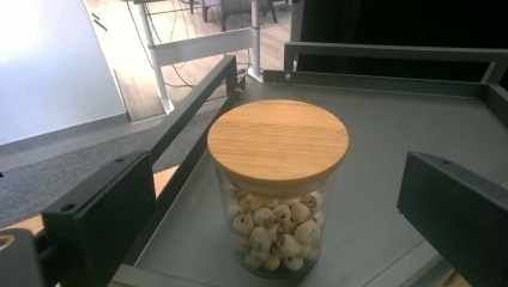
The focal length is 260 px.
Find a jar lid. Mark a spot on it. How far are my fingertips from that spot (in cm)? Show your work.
Where the fingertips would meet: at (276, 160), depth ≈ 11.4 cm
Jar lid: at (279, 139), depth ≈ 12.2 cm
Ahead = object depth − fingertip depth = 12.2 − 11.4 = 0.8 cm
Right of the fingertips ≈ 0.2 cm
Down from the fingertips ≈ -0.9 cm
Distance = √(ahead² + right² + down²) = √(0.8² + 0.2² + (-0.9)²) = 1.2 cm
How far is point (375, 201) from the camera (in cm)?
19.8
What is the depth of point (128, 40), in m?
2.911
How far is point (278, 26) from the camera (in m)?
3.245
